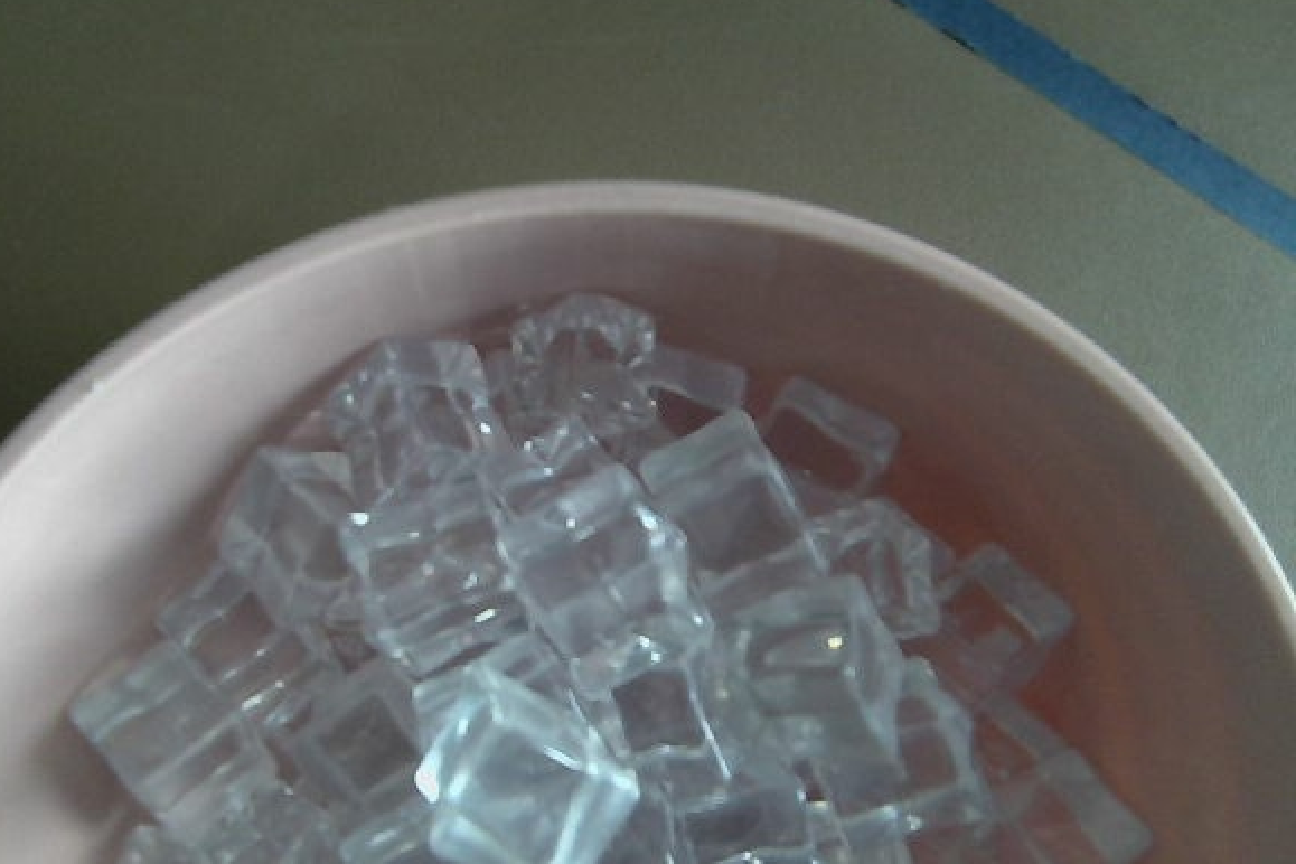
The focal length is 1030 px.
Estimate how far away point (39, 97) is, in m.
0.21
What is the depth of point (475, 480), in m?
0.16
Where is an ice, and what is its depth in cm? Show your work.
Position in the image: (531, 797)
Opposite edges: (435, 742), (606, 845)
Apparent span = √((606 − 435)² + (845 − 742)²) = 200 px
Actual span ≈ 2.7 cm
Distance = focal length × actual span ÷ apparent span = 1030 × 2.7 ÷ 200 = 13.9 cm
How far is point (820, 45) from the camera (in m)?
0.21
